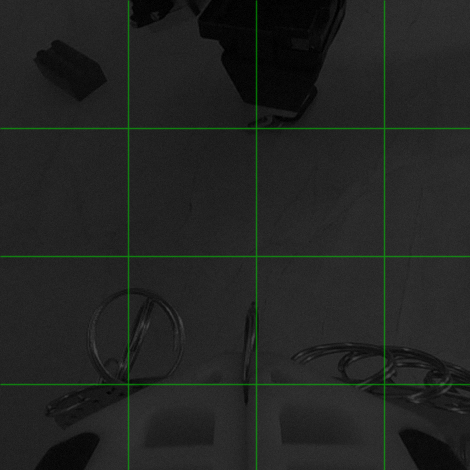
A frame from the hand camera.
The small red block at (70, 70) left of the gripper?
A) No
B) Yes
B
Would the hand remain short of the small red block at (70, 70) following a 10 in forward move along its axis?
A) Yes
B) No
A
